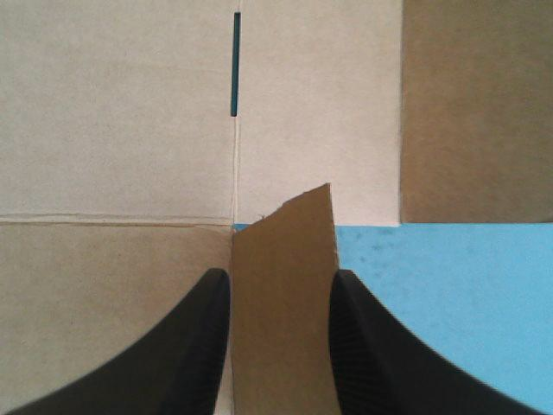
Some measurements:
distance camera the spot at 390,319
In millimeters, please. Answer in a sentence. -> Relative to the camera, the spot at 390,319 sits at a depth of 91 mm.
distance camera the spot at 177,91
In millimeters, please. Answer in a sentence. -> Relative to the camera, the spot at 177,91 sits at a depth of 229 mm.
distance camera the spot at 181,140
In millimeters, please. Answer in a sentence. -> Relative to the camera, the spot at 181,140 sits at a depth of 226 mm.
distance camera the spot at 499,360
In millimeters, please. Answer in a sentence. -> Relative to the camera, the spot at 499,360 sits at a depth of 271 mm.
